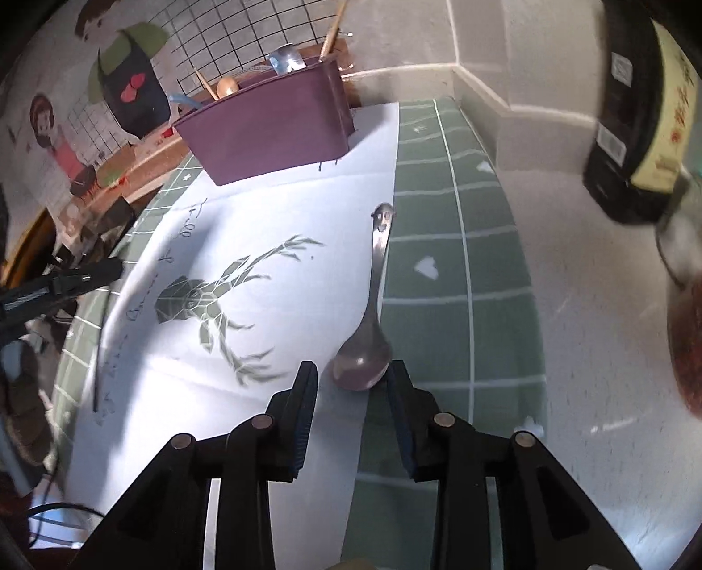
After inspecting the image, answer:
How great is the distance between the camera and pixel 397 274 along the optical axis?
6.27 inches

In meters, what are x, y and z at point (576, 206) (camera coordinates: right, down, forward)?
(0.180, -0.066, 0.159)

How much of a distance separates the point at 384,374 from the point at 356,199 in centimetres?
14.0

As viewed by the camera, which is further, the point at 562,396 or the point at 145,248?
the point at 145,248

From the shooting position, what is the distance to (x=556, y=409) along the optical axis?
0.09 metres

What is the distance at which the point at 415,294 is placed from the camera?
0.484 feet

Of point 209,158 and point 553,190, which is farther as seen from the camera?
point 209,158

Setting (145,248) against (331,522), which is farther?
(145,248)

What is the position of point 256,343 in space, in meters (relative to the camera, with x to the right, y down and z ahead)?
(-0.057, 0.035, 0.156)

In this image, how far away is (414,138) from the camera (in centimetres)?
25.0

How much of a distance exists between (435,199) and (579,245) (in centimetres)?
11.2

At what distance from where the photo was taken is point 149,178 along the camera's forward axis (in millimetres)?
459

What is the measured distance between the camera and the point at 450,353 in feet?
0.40

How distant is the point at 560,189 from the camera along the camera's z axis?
0.17 meters

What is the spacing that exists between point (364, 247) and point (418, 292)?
0.166ft

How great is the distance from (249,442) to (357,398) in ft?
0.22

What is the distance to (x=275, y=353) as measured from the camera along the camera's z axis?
0.15m

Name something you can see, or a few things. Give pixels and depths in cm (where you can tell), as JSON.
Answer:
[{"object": "metal spoon", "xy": [375, 280], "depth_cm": 16.1}, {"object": "dark bottle", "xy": [639, 129]}, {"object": "holder", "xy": [273, 129], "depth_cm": 23.3}]
